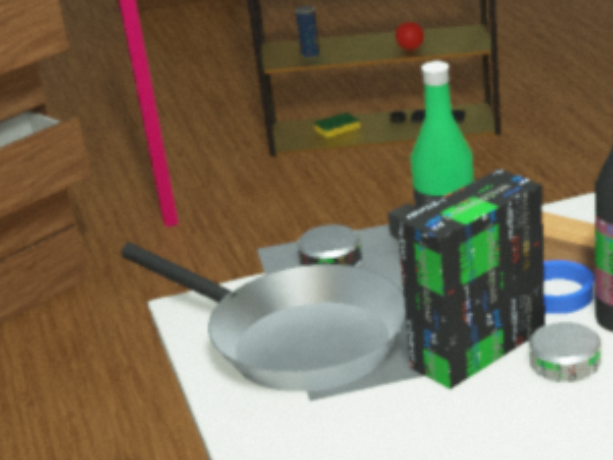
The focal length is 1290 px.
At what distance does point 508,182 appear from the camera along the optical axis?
1.48 metres

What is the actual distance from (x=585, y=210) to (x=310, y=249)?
15.84 inches

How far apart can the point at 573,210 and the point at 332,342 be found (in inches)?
17.79

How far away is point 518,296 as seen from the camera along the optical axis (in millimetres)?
1497

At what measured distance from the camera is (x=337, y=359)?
1.55 m

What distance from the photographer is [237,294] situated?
5.372ft

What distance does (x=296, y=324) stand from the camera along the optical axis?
1628mm

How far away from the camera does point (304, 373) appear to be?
1.47 metres

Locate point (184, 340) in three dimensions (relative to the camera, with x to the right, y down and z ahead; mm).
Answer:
(-149, 138, 1635)

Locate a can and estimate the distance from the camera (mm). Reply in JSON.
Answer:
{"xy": [330, 247], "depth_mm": 1728}

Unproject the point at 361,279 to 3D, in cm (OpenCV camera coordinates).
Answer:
(6.9, 6.3, 164.7)

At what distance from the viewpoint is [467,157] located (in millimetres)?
1568

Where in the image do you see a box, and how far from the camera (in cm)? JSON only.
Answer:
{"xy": [473, 275], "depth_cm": 143.2}

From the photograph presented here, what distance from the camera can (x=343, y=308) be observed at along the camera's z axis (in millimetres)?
1649
